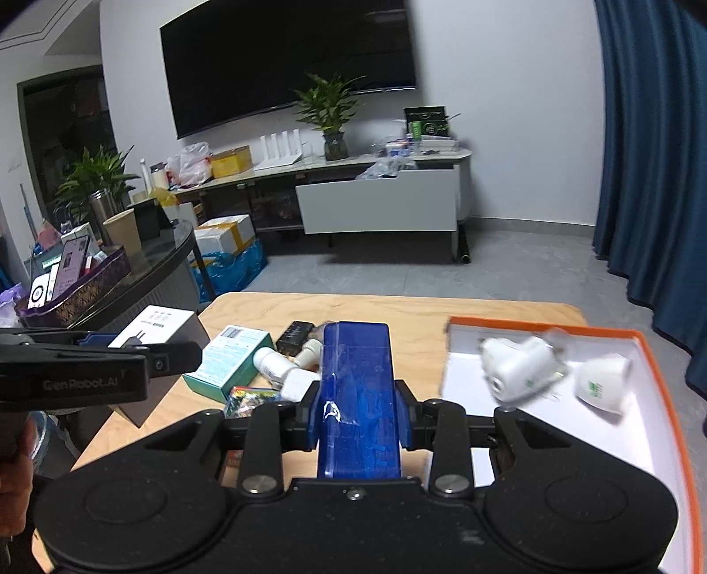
> does point [338, 45] exceed 6.4 feet in distance from the camera
Write 1 for yes and 0 for no.
0
> So how far away from us is point [526, 167] in this picture?
approx. 5 feet
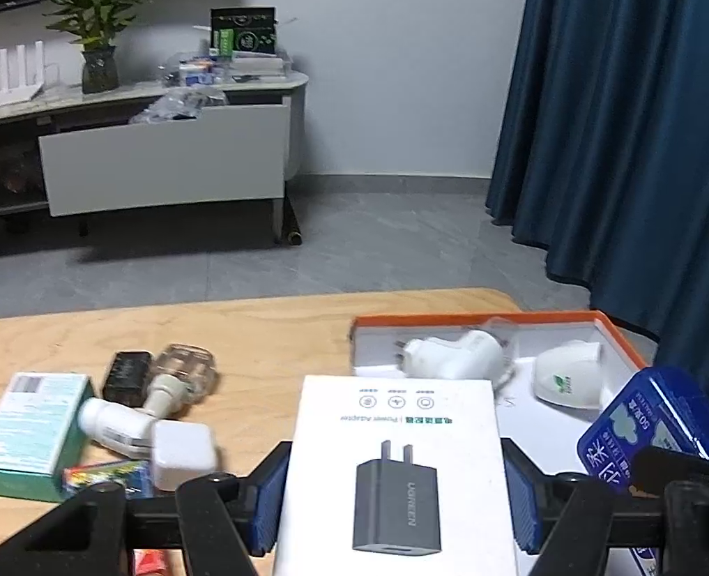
> does point [240, 324] exceed 3 feet in distance from the camera
Write 1 for yes and 0 for no.
0
> So how far away from us is point [31, 194] in this picture?
approx. 4 feet
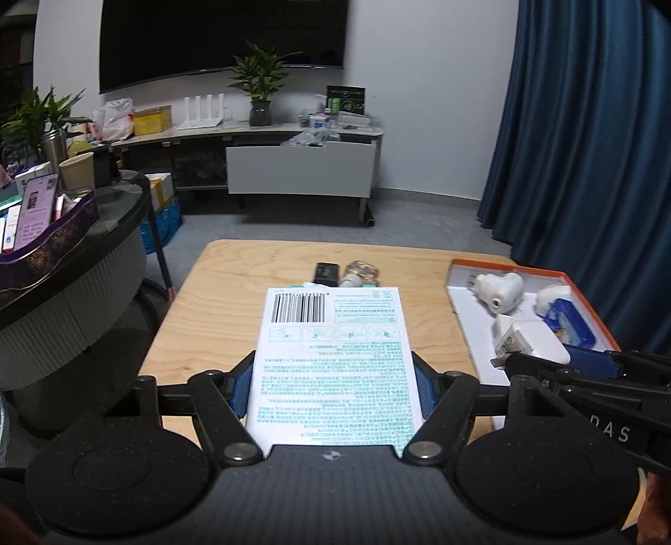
> does point [244, 392] exceed 0.84 feet in distance from the camera
Write 1 for yes and 0 for no.
0
> So how far away from us is point [403, 34] in this picture?
approx. 4 feet
